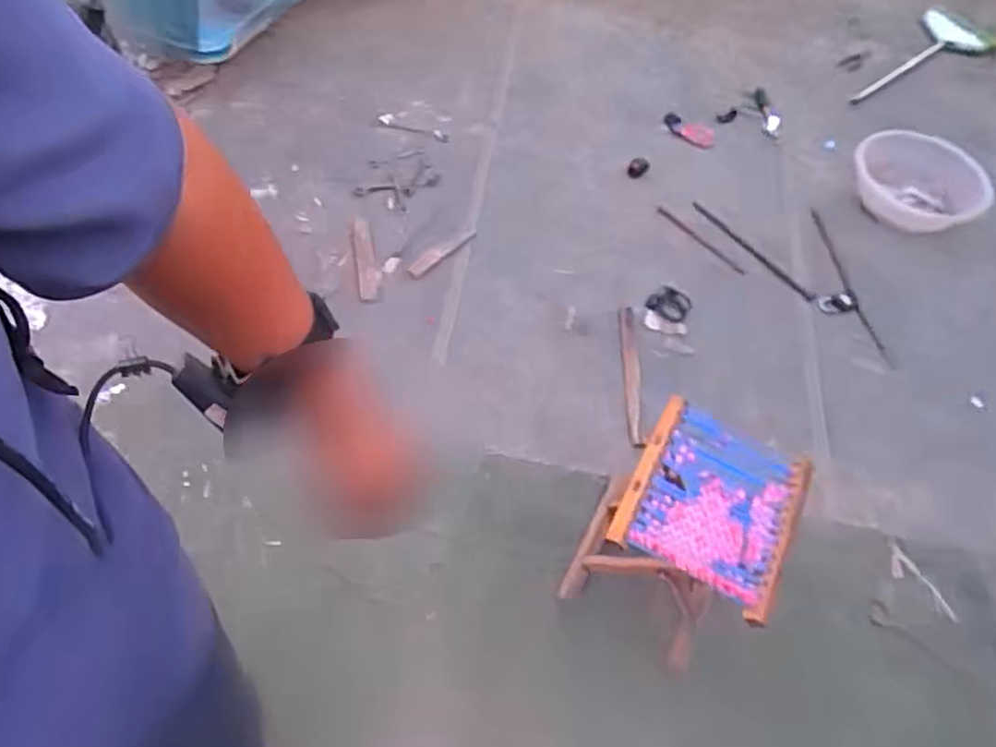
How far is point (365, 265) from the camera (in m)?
1.762
